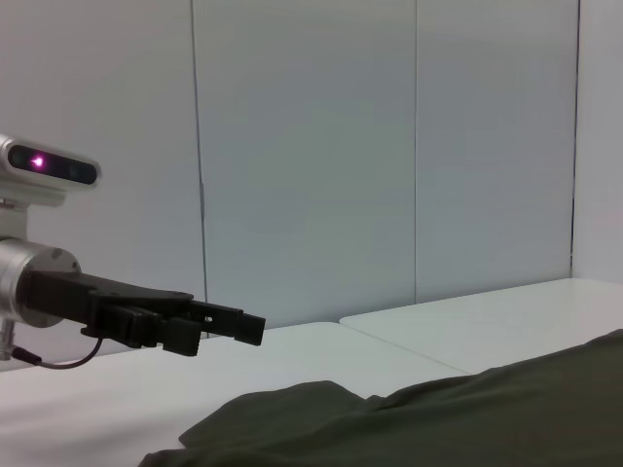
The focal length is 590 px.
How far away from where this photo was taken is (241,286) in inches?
35.37

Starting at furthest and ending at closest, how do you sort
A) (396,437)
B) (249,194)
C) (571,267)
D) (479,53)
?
(571,267) → (479,53) → (249,194) → (396,437)

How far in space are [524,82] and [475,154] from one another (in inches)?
7.00

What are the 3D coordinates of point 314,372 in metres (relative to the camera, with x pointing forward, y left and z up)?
(0.708, 0.003, -0.165)

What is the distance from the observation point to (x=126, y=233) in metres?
0.804

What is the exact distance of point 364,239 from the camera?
1.007 m

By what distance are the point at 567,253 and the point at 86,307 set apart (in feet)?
3.501

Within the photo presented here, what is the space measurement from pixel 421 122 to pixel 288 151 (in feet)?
0.884

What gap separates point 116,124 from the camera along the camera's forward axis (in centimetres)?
78.8

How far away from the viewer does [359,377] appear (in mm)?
684

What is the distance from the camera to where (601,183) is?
1.183 meters

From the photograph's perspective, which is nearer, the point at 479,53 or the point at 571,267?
the point at 479,53

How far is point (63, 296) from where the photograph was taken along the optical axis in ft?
1.476

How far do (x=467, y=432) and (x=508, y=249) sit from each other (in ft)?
2.358

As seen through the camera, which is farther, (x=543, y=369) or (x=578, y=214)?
(x=578, y=214)

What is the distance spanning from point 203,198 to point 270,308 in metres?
0.204

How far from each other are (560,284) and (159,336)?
3.186 ft

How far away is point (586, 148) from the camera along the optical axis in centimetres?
120.2

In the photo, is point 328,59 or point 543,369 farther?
point 328,59

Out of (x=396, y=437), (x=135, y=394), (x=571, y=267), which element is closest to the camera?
(x=396, y=437)

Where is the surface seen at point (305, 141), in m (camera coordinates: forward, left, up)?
(0.931, 0.020, 0.148)

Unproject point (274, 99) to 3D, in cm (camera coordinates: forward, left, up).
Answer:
(89.8, 6.5, 20.6)

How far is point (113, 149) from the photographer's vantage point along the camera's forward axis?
789 mm
